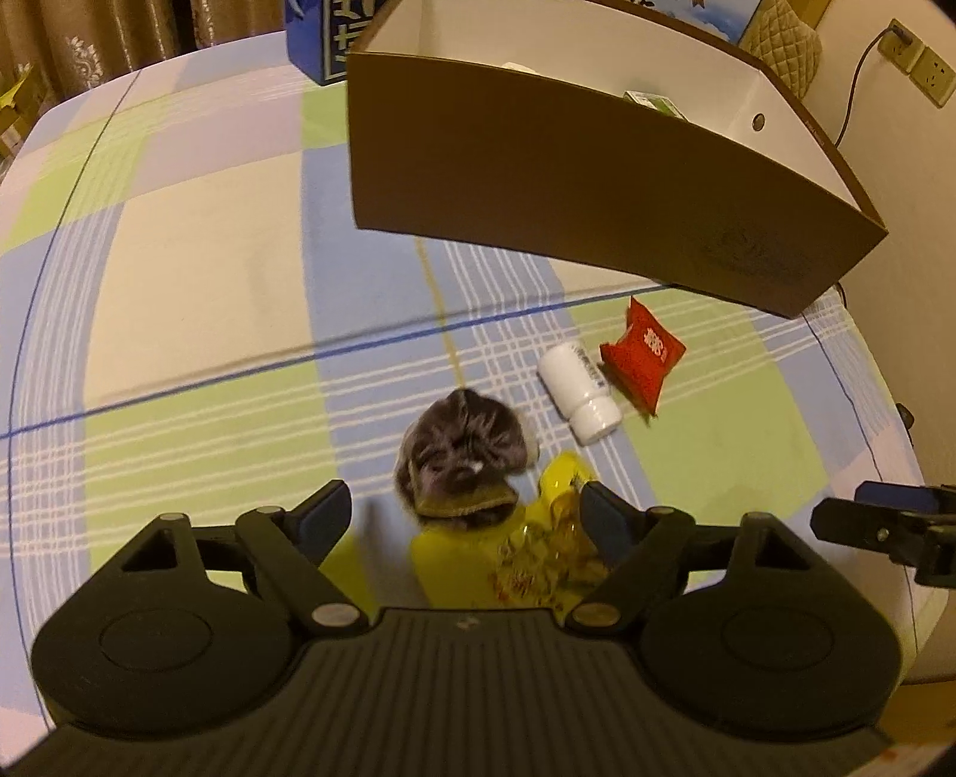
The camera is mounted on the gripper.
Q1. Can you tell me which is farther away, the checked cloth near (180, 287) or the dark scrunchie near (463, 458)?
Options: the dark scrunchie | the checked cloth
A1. the checked cloth

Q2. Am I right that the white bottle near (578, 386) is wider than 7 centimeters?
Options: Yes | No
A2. No

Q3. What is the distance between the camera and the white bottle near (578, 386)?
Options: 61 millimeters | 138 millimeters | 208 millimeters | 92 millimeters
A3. 208 millimeters

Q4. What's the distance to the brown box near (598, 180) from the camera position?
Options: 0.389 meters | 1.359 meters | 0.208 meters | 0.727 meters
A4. 0.208 meters

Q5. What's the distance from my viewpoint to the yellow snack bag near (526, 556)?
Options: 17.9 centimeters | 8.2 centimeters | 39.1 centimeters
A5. 17.9 centimeters

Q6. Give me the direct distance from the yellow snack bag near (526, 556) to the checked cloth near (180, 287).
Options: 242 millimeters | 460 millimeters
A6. 242 millimeters

